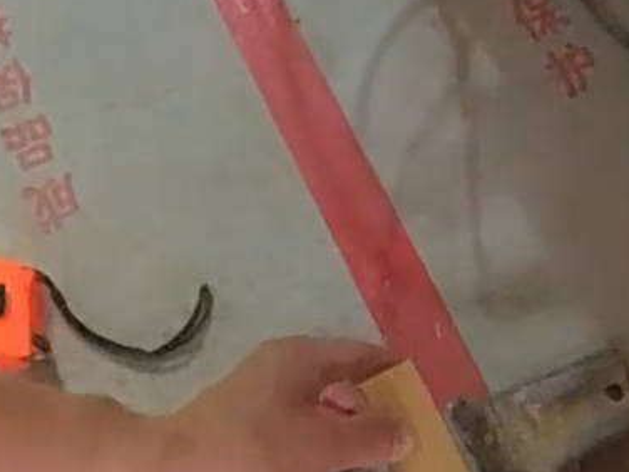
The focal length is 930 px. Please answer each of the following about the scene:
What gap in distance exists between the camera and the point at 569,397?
0.515 m

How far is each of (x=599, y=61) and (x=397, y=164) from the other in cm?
16.2

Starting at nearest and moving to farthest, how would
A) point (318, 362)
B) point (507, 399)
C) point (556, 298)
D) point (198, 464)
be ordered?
1. point (198, 464)
2. point (318, 362)
3. point (507, 399)
4. point (556, 298)

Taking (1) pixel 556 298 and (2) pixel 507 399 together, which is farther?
(1) pixel 556 298

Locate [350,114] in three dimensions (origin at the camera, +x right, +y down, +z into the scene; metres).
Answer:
(0.024, -0.080, 0.614)

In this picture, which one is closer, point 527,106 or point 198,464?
point 198,464

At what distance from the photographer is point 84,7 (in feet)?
2.178

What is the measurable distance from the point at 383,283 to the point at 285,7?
0.687ft

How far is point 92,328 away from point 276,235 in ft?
0.420

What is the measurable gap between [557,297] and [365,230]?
0.127m

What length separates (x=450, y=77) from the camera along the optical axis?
2.059ft

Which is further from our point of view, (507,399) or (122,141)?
(122,141)

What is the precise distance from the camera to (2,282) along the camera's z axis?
0.556 metres

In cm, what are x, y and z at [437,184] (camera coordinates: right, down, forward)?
(7.9, -3.3, 59.7)

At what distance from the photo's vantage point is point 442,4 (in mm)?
648

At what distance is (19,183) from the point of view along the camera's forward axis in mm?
623

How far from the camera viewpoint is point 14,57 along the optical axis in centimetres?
65.4

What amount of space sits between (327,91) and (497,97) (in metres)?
0.115

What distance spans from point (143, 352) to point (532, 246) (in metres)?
0.250

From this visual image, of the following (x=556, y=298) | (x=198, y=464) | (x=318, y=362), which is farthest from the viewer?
(x=556, y=298)

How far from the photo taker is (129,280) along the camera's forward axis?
0.598m

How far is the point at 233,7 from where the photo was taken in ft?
2.135

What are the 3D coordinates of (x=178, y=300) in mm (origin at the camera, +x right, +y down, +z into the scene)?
(-85, 40, 587)
